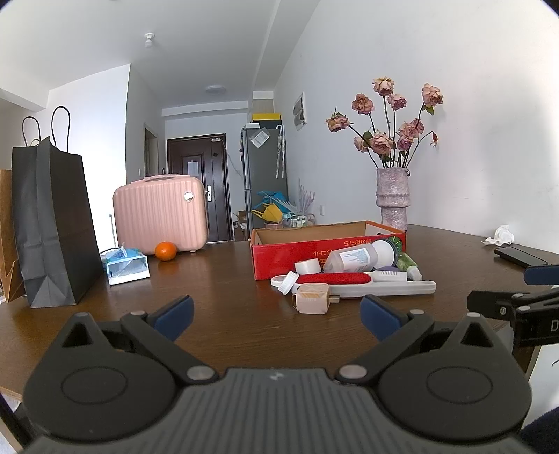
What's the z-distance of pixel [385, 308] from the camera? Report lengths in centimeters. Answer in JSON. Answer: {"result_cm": 11.2}
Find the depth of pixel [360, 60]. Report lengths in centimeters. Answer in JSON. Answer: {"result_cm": 126.4}
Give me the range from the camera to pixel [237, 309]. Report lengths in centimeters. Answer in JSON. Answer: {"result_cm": 37.4}
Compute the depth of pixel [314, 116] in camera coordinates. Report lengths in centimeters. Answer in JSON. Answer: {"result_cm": 218.9}
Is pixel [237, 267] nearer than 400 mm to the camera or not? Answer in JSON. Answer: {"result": false}
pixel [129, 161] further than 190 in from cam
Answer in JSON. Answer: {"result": false}
